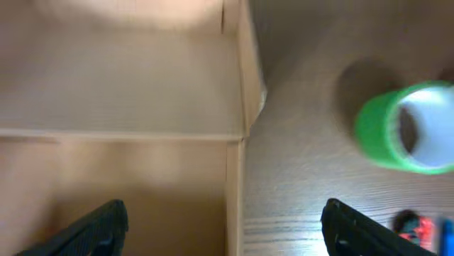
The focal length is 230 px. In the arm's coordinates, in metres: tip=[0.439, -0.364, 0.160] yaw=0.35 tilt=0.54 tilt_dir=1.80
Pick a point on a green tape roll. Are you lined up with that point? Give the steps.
Green tape roll: at (372, 135)
Where the gripper would land: (215, 170)
Offset right in the picture ≈ 0.168 m
Offset up in the picture ≈ 0.040 m
Picture right, in the arm's axes = (cos(yaw), sin(yaw)) = (cos(0.35), sin(0.35)) = (0.939, 0.343)
Picture up, in the arm's axes = (-sin(yaw), cos(yaw)) = (-0.343, 0.939)
Move = offset right × picture right + offset up × picture up = 0.168 × (0.939, 0.343) + 0.040 × (-0.343, 0.939) = (0.144, 0.095) m
Goal = tip + move = (0.439, -0.364) + (0.144, 0.095) = (0.583, -0.269) m
Length of the move = √(0.144² + 0.095²) = 0.173 m
Lined up (within 0.02 m)? 0.173 ≥ 0.02, so no
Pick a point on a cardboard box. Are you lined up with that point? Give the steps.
Cardboard box: at (128, 78)
Where the gripper would land: (215, 170)
Offset right in the picture ≈ -0.076 m
Offset up in the picture ≈ 0.081 m
Picture right, in the arm's axes = (cos(yaw), sin(yaw)) = (cos(0.35), sin(0.35)) = (0.939, 0.343)
Picture up, in the arm's axes = (-sin(yaw), cos(yaw)) = (-0.343, 0.939)
Move = offset right × picture right + offset up × picture up = -0.076 × (0.939, 0.343) + 0.081 × (-0.343, 0.939) = (-0.099, 0.050) m
Goal = tip + move = (0.439, -0.364) + (-0.099, 0.050) = (0.340, -0.314) m
Length of the move = √((-0.099)² + 0.050²) = 0.111 m
Lined up (within 0.02 m)? 0.111 ≥ 0.02, so no
